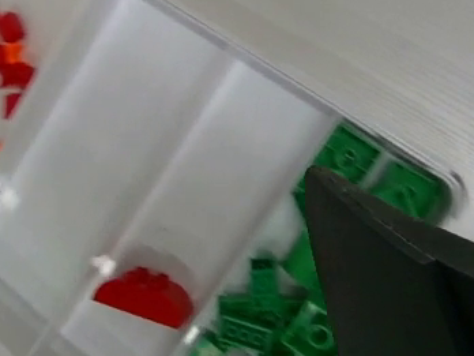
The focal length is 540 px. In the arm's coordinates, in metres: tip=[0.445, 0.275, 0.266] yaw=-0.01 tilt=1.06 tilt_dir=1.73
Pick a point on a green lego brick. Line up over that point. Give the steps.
Green lego brick: pixel (349, 152)
Spot straight below the gripper: (256, 191)
Error right in the image ≈ 0.060 m
Error up in the image ≈ 0.023 m
Image right, in the arm's axes = (cos(yaw), sin(yaw)) = (cos(-0.01), sin(-0.01)) = (1.000, -0.010)
Image up, in the arm's axes = (-sin(yaw), cos(yaw)) = (0.010, 1.000)
Move = error right * image right + error up * image up = 0.060 * (1.000, -0.010) + 0.023 * (0.010, 1.000) = (0.060, 0.022) m
Goal = tip + move = (0.445, 0.275) + (0.060, 0.022) = (0.505, 0.297) m
Distance to move = sqrt(0.060^2 + 0.022^2) = 0.064 m
Lined up to begin with (within 0.02 m)? 0.064 >= 0.02, so no
